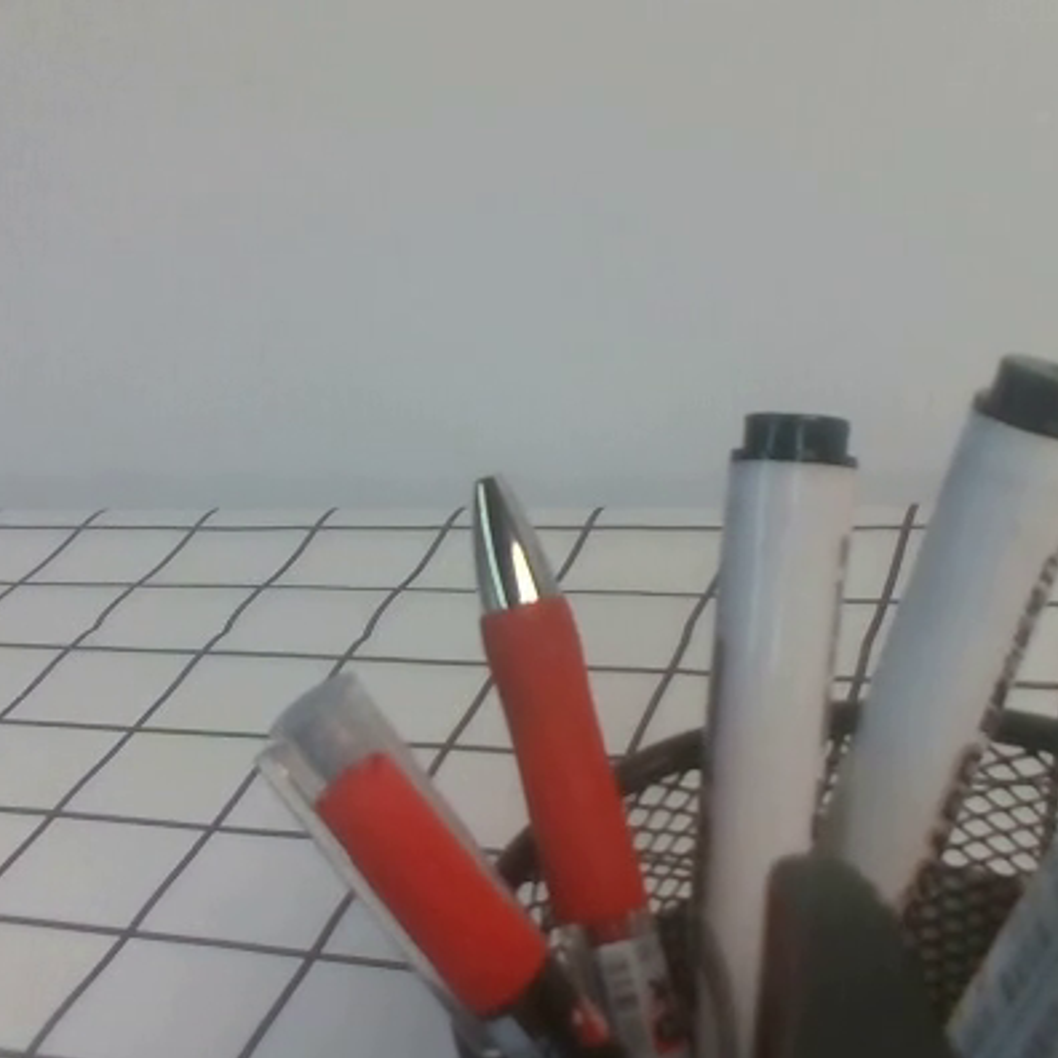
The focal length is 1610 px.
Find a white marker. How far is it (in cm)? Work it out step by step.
Position in the image: (1029, 452)
Edge pixels: (900, 601), (1022, 650)
Span in the image = √((1022 - 900)² + (650 - 601)²) = 131 px
Physical span ≈ 1.4 cm
Distance from the camera = focal length × physical span / span in the image = 1610 × 1.4 / 131 = 17.2 cm
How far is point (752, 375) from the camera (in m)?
0.471
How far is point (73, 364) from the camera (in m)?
0.554
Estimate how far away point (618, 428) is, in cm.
49.6
